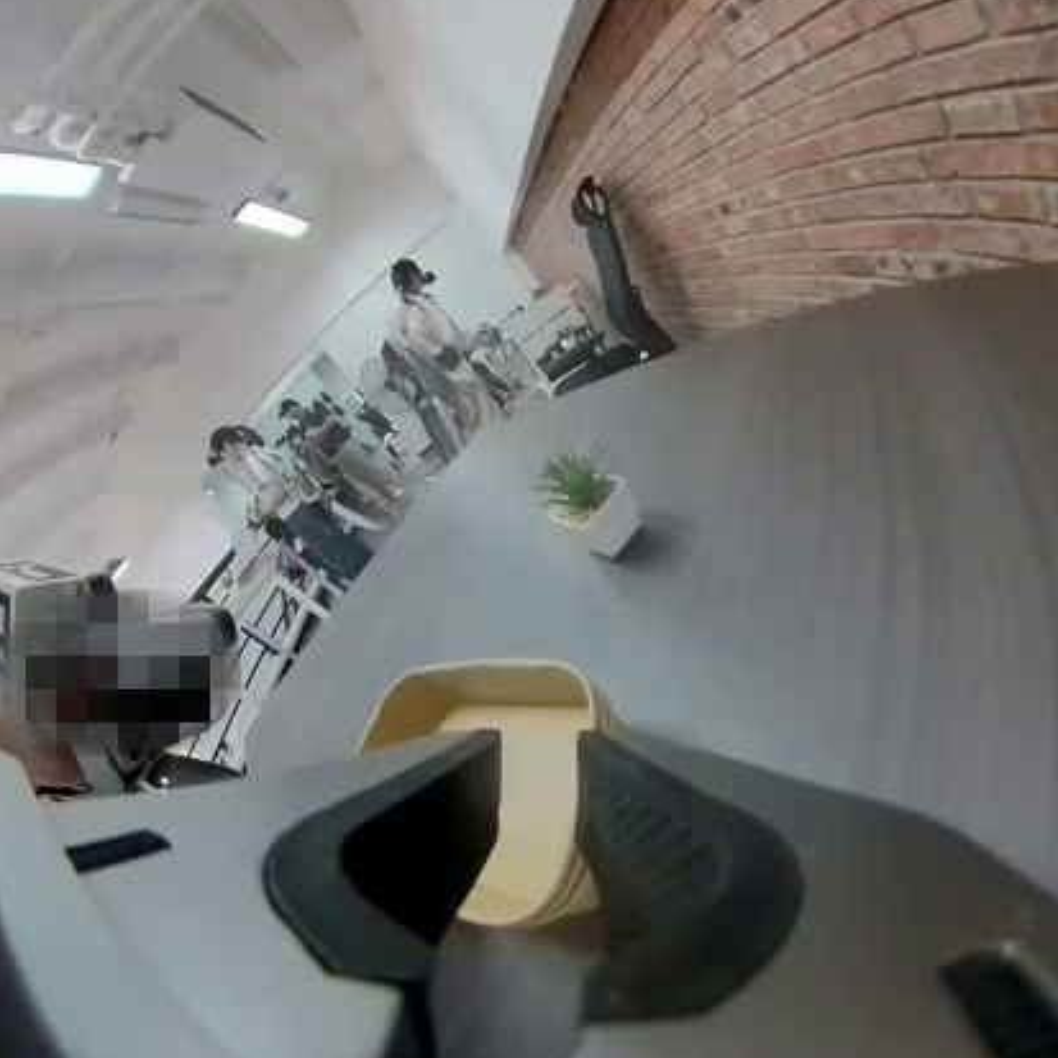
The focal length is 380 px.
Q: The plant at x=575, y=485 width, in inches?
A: 2.0
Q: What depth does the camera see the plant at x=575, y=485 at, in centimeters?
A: 28.6
